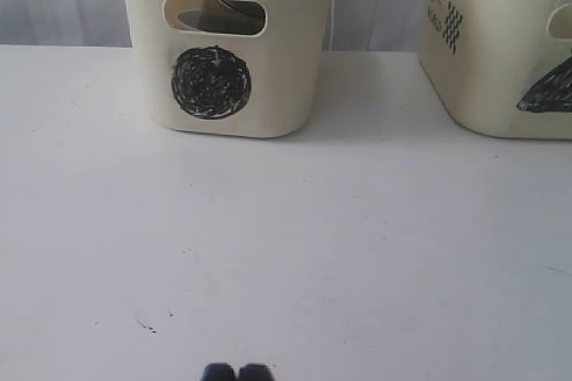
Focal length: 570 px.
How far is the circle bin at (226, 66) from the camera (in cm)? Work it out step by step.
True size ~ 14.9 cm
Opposite edges: (138, 68), (317, 68)
Apparent size = 317 - 138 = 179 px
Distance from the camera = focal length * true size / apparent size = 570 * 14.9 / 179 = 47.4 cm
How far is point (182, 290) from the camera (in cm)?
35.3
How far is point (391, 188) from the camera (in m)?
0.45
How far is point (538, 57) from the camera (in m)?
0.44
